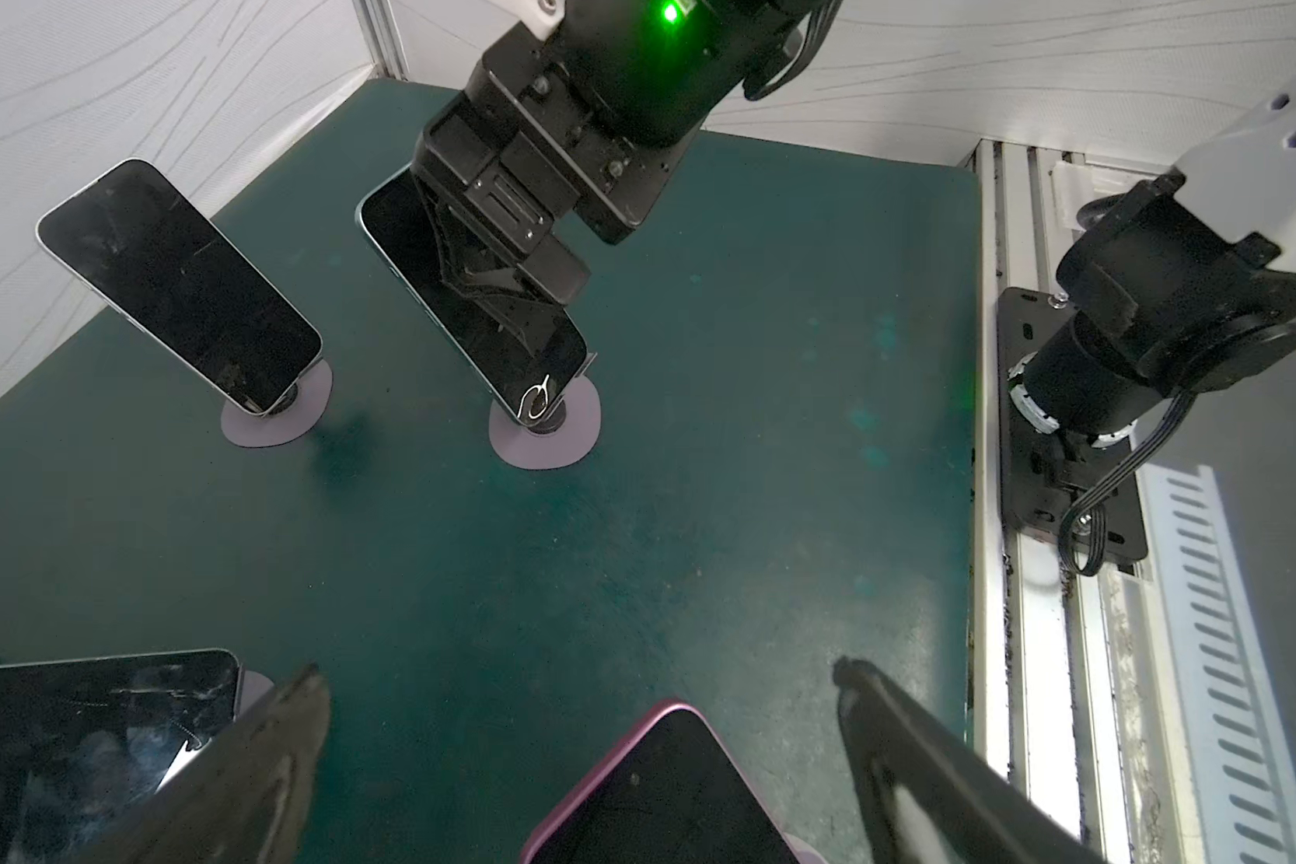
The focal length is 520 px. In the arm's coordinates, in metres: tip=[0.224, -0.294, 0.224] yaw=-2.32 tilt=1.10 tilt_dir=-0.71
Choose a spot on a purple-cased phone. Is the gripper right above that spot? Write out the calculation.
Purple-cased phone: pixel (658, 805)
Going straight down, the gripper lands at: (608, 769)
Offset right in the picture ≈ 0.018 m
Offset up in the picture ≈ -0.013 m
Picture right, in the arm's axes = (cos(yaw), sin(yaw)) = (cos(-2.32), sin(-2.32)) = (-0.681, -0.732)
Picture up, in the arm's axes = (-sin(yaw), cos(yaw)) = (0.732, -0.681)
Move = offset right × picture right + offset up × picture up = 0.018 × (-0.681, -0.732) + (-0.013) × (0.732, -0.681) = (-0.022, -0.004) m
Target = tip + move = (0.224, -0.294) + (-0.022, -0.004) = (0.202, -0.298) m
Distance to move = √((-0.022)² + (-0.004)²) = 0.022 m
Lined up (within 0.02 m)? 0.022 ≥ 0.02, so no
